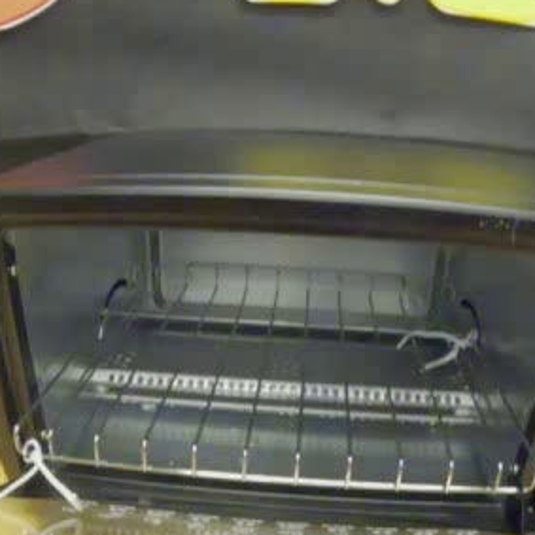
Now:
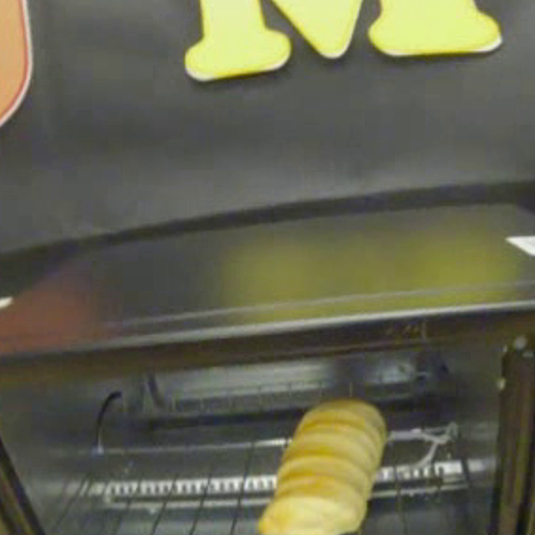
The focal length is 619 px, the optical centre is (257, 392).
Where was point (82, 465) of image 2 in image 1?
[81, 348]
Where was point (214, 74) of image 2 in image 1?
out of view
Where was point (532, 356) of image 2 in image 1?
out of view
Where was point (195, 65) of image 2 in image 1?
out of view
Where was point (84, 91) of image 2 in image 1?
out of view
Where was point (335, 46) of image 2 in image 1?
out of view
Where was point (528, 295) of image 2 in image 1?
out of view
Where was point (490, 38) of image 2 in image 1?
out of view
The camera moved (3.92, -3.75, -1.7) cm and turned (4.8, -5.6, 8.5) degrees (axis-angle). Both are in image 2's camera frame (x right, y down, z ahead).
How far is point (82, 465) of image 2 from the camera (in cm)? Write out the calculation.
Match in image 1: (81, 348)
Lens distortion: too large to triangulate
Depth ~ 36.0 cm
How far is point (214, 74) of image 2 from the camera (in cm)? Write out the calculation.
Match in image 1: out of view, so can't triangulate
Depth ~ 56.4 cm
